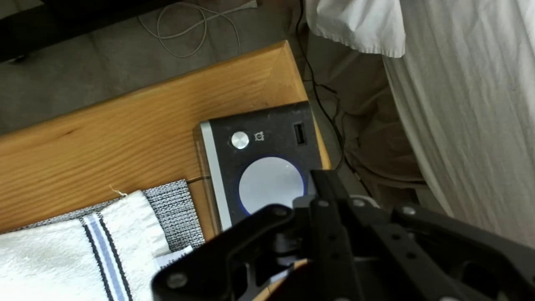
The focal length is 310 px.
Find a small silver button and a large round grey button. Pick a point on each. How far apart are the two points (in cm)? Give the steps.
Small silver button: pixel (239, 140), depth ≈ 18.5 cm
Large round grey button: pixel (272, 184), depth ≈ 18.7 cm
Offset in the image plane ≈ 3.3 cm
Depth offset = 18.7 - 18.5 = 0.2 cm
Straight-line distance = sqrt(offset in the image plane^2 + depth offset^2) = sqrt(3.3^2 + 0.2^2) = 3.3 cm
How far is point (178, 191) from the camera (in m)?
0.247
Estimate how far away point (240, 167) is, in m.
0.186
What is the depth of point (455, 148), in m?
0.477
